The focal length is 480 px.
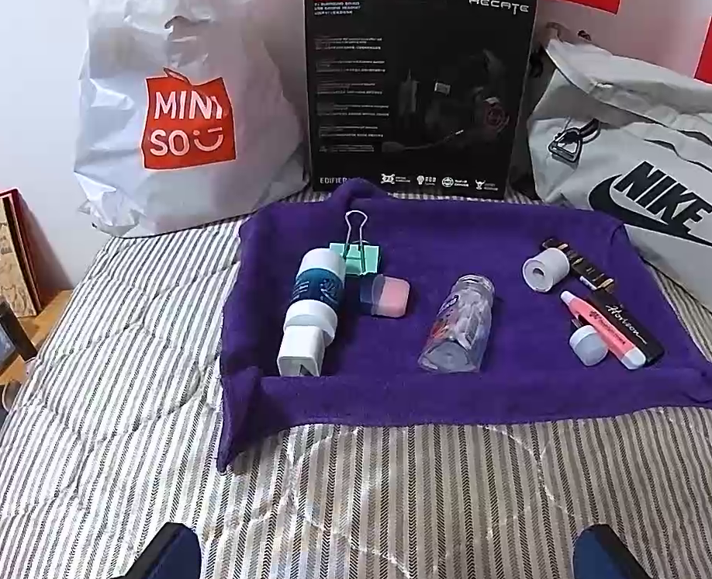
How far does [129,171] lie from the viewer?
41.7 cm

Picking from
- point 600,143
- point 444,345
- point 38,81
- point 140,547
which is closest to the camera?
point 140,547

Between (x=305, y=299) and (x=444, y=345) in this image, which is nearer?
(x=444, y=345)

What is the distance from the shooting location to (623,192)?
15.88 inches

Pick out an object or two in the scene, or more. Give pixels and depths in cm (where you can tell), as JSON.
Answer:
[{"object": "mint-green binder clip", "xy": [361, 249], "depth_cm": 39.4}, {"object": "clear plastic pill bottle", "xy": [461, 331]}, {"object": "purple towel", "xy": [473, 393], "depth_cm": 27.2}, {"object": "striped quilted bed", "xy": [395, 556], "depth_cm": 22.4}]

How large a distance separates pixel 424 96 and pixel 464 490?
363mm

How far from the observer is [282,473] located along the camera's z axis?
0.877 ft

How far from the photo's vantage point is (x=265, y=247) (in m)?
0.400

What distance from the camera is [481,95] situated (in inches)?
17.21

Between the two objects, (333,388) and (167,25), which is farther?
(167,25)

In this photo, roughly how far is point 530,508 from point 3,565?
1.137 ft

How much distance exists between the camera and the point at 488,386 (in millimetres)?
270

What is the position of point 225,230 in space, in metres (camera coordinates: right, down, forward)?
(-0.133, -0.064, 0.478)

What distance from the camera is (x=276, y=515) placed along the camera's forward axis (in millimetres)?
247

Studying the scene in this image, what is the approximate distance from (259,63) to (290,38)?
73 mm

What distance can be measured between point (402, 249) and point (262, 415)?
0.212 meters

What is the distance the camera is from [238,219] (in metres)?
0.492

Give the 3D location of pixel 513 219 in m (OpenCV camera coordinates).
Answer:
(0.145, -0.070, 0.429)
